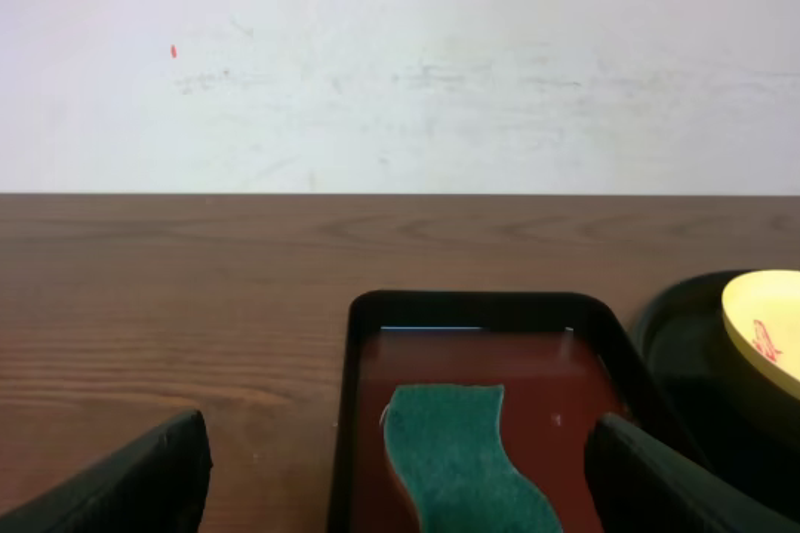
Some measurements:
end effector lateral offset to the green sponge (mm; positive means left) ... -36
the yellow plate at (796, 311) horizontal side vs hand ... right
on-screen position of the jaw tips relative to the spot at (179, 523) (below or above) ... above
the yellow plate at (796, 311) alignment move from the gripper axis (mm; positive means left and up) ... (-330, -135)
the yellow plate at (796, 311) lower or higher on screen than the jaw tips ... higher
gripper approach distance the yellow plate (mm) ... 270
